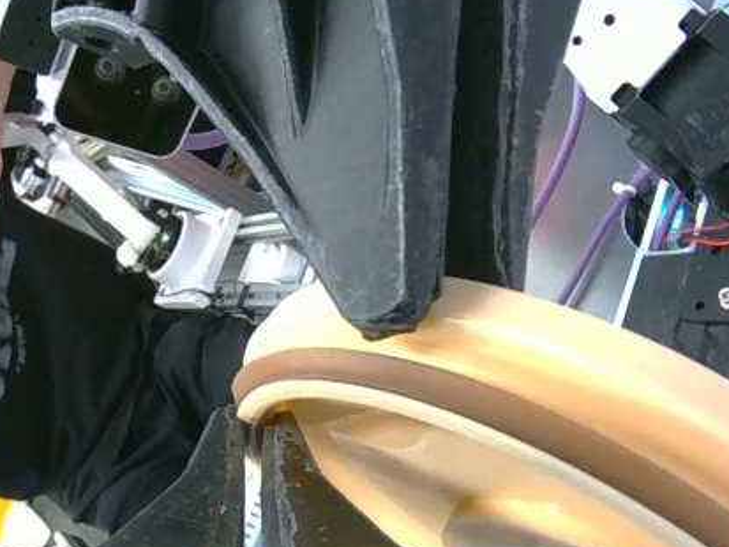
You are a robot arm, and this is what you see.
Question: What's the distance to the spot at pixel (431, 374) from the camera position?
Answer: Roughly 9.3 cm.

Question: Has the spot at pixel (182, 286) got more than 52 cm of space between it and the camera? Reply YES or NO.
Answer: YES

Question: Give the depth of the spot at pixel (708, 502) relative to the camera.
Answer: Roughly 8.0 cm.

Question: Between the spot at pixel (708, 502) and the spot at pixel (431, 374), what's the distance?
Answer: Approximately 3.1 cm.

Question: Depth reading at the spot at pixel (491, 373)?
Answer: Roughly 8.8 cm.

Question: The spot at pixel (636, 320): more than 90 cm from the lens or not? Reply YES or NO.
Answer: NO

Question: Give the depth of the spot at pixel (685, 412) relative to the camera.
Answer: It's 8.2 cm away.

